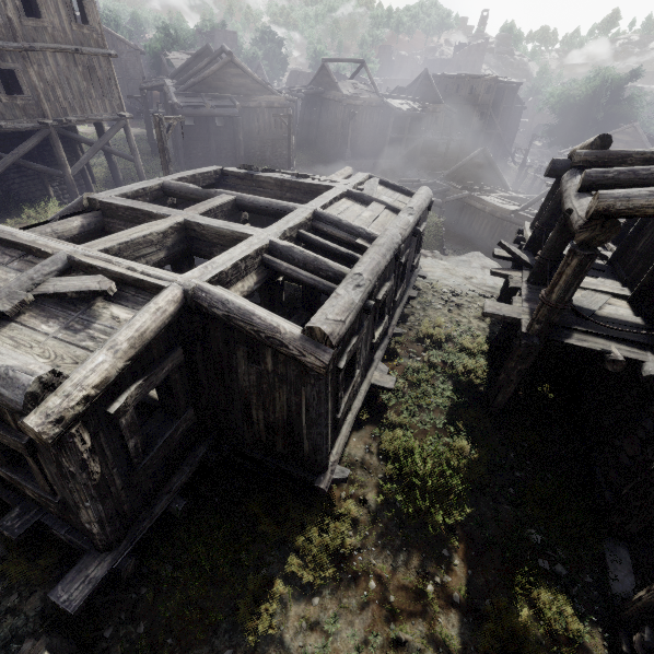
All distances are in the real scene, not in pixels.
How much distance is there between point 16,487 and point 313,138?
44.6 meters

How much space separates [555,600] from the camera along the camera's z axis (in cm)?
542

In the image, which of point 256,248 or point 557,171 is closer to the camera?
point 256,248

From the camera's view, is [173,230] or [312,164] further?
[312,164]

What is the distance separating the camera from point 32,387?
11.7 feet

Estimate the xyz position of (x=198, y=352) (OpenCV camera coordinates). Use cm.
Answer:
(-212, 42, 572)

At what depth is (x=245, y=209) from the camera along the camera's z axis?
9059mm

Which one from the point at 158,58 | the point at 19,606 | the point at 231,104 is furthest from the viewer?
the point at 158,58

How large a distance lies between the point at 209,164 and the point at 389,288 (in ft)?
91.2

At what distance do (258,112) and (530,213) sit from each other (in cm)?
2323

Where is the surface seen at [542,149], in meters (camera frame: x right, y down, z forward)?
(47.53, -39.30, 77.71)

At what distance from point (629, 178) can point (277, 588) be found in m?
9.52

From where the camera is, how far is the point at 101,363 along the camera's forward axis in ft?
13.5

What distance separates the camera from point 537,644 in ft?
16.4

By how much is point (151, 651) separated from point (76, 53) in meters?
23.4

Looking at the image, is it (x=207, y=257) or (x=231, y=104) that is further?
(x=231, y=104)

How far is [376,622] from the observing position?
505 cm

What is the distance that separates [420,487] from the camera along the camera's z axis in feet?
20.7

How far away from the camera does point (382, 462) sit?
7.18 metres

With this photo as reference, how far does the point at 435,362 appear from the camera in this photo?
976 cm

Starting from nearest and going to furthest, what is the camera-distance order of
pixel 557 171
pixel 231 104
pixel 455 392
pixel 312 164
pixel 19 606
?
1. pixel 19 606
2. pixel 455 392
3. pixel 557 171
4. pixel 231 104
5. pixel 312 164

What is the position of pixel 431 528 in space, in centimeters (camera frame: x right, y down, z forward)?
(171, 330, 580)

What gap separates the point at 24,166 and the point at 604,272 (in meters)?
23.0
